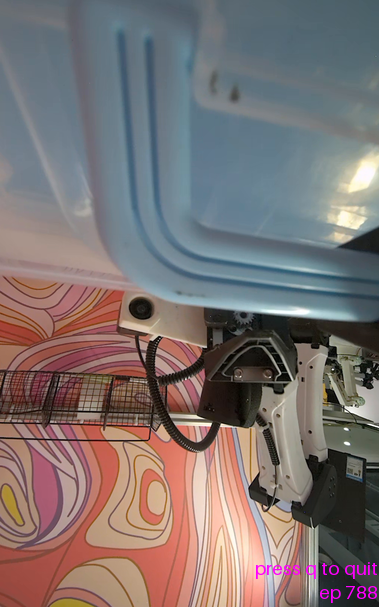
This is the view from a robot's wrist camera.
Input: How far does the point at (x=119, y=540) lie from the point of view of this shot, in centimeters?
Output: 66.7 cm
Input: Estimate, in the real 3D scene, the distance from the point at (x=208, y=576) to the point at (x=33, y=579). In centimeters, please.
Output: 41.4 cm
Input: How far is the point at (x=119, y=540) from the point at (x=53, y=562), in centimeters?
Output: 14.7 cm
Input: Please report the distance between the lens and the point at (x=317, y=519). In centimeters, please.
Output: 36.2 cm
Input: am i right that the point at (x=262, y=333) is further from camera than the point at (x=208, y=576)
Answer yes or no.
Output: no
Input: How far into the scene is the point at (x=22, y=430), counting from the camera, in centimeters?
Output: 64.6 cm
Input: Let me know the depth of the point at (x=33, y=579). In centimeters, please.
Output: 61.2 cm
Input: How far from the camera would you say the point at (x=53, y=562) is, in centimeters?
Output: 62.6 cm
